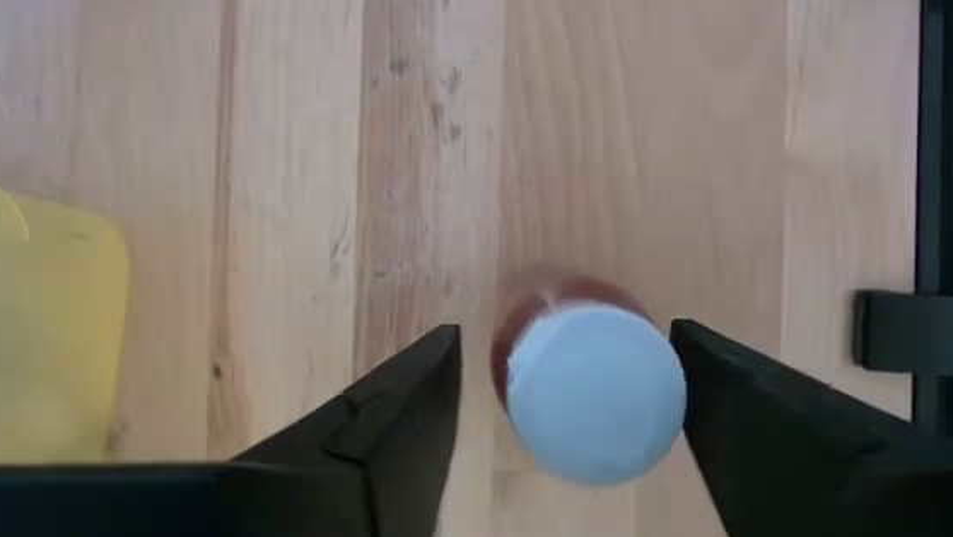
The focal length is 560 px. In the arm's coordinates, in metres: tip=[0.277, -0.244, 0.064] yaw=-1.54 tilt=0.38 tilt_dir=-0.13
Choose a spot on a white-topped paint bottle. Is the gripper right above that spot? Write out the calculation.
White-topped paint bottle: pixel (593, 390)
Where the gripper would land: (562, 339)
Gap right in the image ≈ 0.002 m
Gap up in the image ≈ -0.005 m
Image right, in the arm's axes = (cos(yaw), sin(yaw)) = (cos(-1.54), sin(-1.54)) = (0.031, -1.000)
Image up, in the arm's axes = (-sin(yaw), cos(yaw)) = (1.000, 0.031)
Move = gap right × image right + gap up × image up = 0.002 × (0.031, -1.000) + (-0.005) × (1.000, 0.031) = (-0.005, -0.002) m
Goal = tip + move = (0.277, -0.244) + (-0.005, -0.002) = (0.272, -0.246) m
Length of the move = √((-0.005)² + (-0.002)²) = 0.005 m
Lined up (within 0.02 m)? 0.005 < 0.02, so yes
